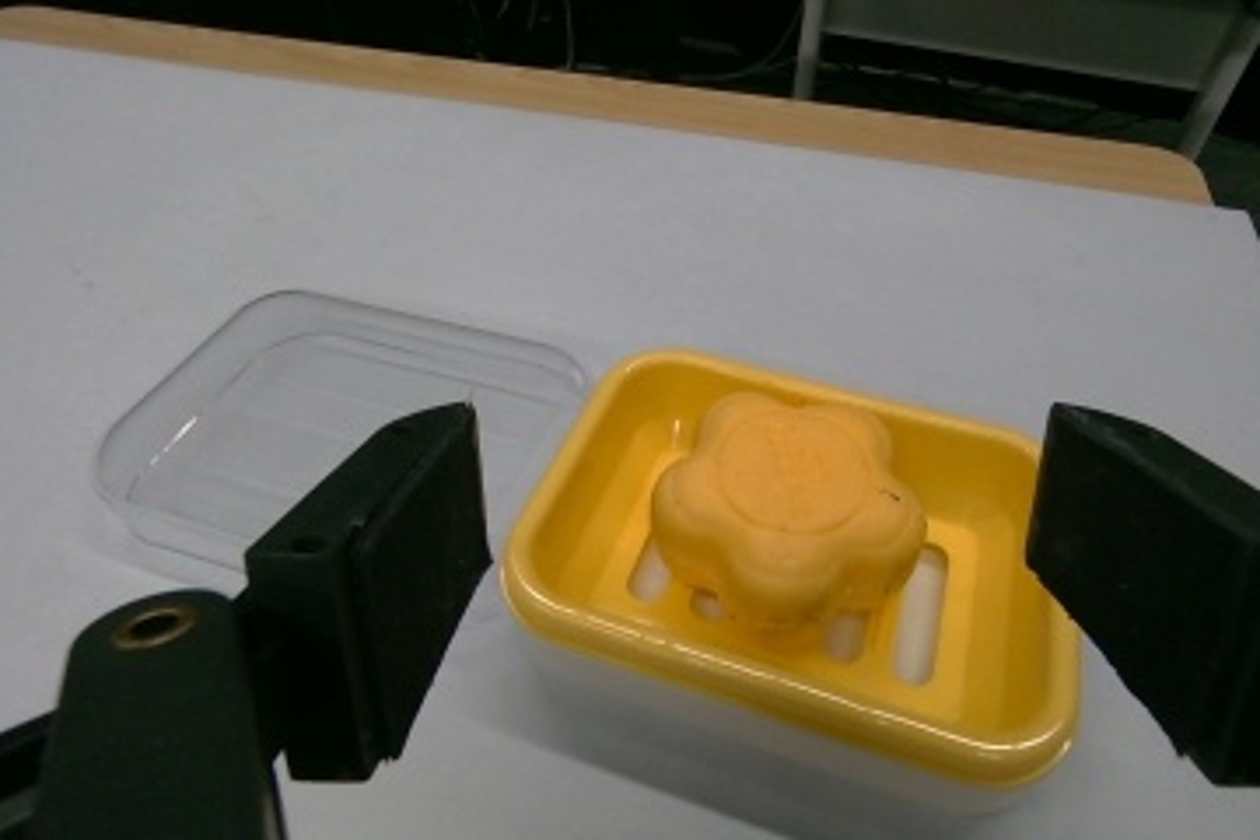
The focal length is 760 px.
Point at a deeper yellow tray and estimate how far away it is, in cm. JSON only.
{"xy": [663, 386], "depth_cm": 22.2}
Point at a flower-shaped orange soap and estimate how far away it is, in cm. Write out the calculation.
Position in the image: (789, 519)
Edge pixels: (698, 442), (897, 586)
Span in pixels = √((897 - 698)² + (586 - 442)²) = 246 px
Actual span ≈ 5.7 cm
Depth = focal length × actual span / span in pixels = 760 × 5.7 / 246 = 17.6 cm
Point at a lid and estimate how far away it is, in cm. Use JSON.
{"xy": [320, 365], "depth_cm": 26.8}
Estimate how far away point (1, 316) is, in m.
0.284
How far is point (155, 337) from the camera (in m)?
0.277
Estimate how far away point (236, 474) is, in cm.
23.5
